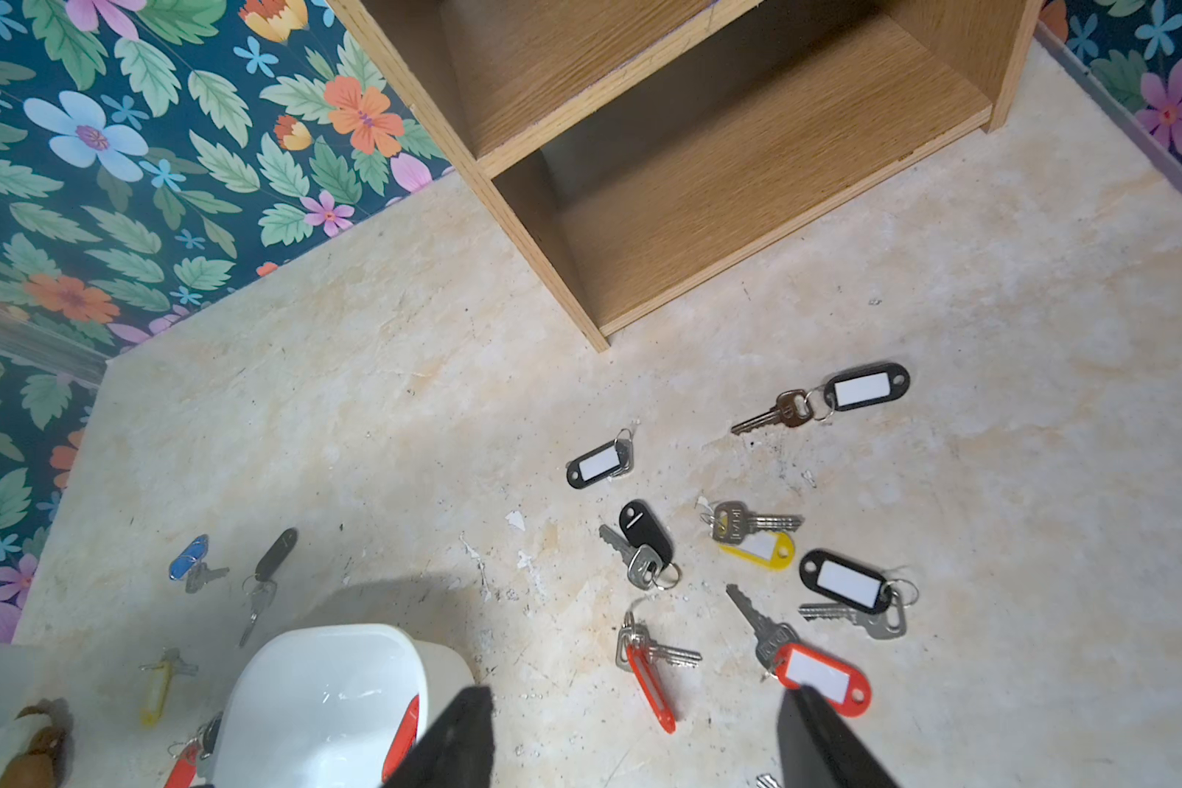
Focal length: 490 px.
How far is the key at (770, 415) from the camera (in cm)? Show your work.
Physical size ≈ 5.2 cm
Endpoints: (730, 429), (808, 403)
Apparent size = sqrt((808 - 730)^2 + (429 - 403)^2) = 82 px
Distance = focal length * physical size / apparent size = 490 * 5.2 / 82 = 31.1 cm
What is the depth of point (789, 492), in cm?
30.4
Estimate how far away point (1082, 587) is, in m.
0.239
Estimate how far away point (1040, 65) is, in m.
0.347
